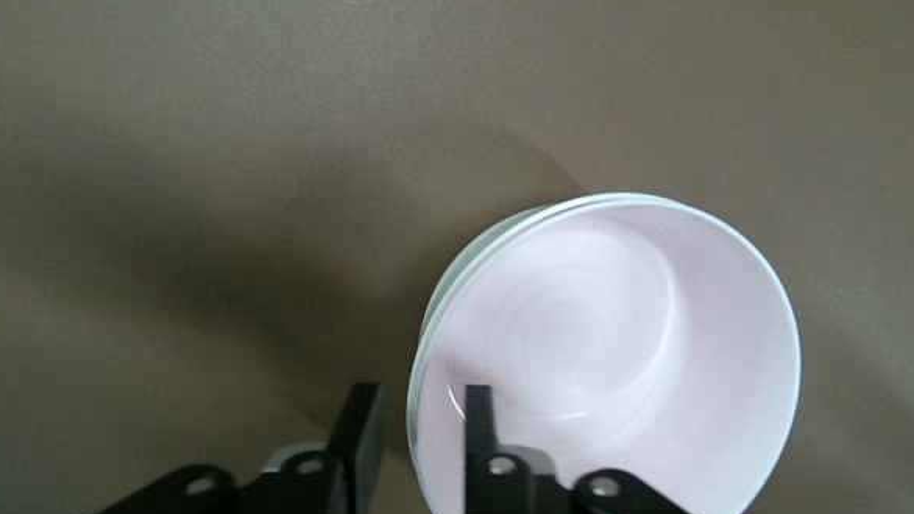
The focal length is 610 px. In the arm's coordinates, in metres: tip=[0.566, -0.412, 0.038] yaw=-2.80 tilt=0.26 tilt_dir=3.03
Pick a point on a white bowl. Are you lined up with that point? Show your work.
White bowl: at (434, 326)
Spot straight below the gripper: (422, 420)
Offset right in the picture ≈ 0.003 m
Offset up in the picture ≈ 0.027 m
Picture right, in the arm's axes = (cos(yaw), sin(yaw)) = (cos(-2.80), sin(-2.80)) = (-0.942, -0.335)
Picture up, in the arm's axes = (-sin(yaw), cos(yaw)) = (0.335, -0.942)
Move = offset right × picture right + offset up × picture up = 0.003 × (-0.942, -0.335) + 0.027 × (0.335, -0.942) = (0.006, -0.026) m
Goal = tip + move = (0.566, -0.412) + (0.006, -0.026) = (0.572, -0.438) m
Distance to move = √(0.006² + (-0.026)²) = 0.027 m
Lined up (within 0.02 m)? 0.027 ≥ 0.02, so no
